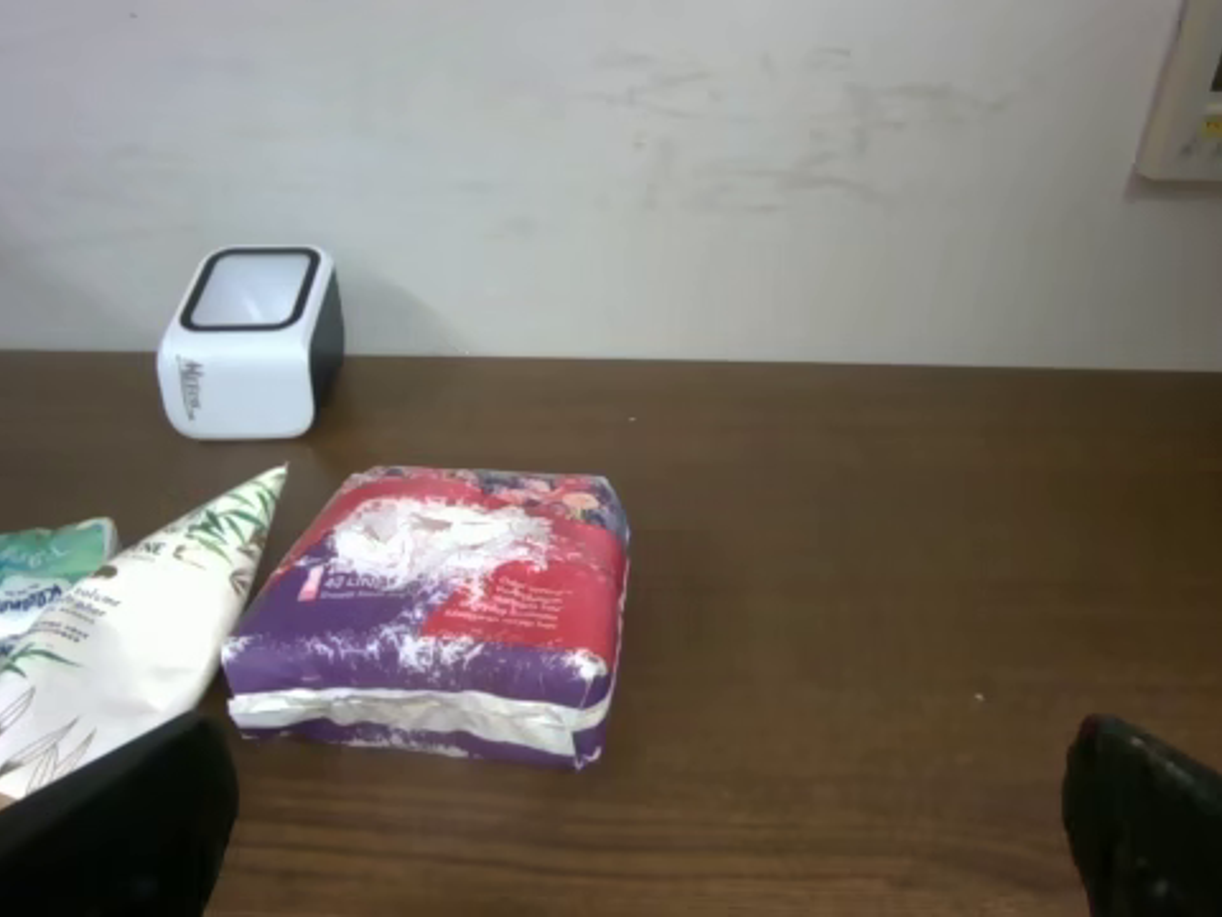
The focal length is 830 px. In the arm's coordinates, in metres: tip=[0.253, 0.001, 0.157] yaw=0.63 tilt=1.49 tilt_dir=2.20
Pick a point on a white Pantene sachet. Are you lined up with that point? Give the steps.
White Pantene sachet: at (113, 663)
Where the gripper would land if lowered straight down: below the picture
Error right in the picture ≈ -0.188 m
Error up in the picture ≈ 0.152 m
Picture right, in the arm's axes = (cos(yaw), sin(yaw)) = (cos(0.63), sin(0.63)) = (0.808, 0.589)
Picture up, in the arm's axes = (-sin(yaw), cos(yaw)) = (-0.589, 0.808)
Move = error right × picture right + error up × picture up = -0.188 × (0.808, 0.589) + 0.152 × (-0.589, 0.808) = (-0.241, 0.012) m
New position = tip + move = (0.253, 0.001) + (-0.241, 0.012) = (0.012, 0.013) m
Distance to move = √((-0.241)² + 0.012²) = 0.241 m
Lined up (within 0.02 m)? 0.241 ≥ 0.02, so no
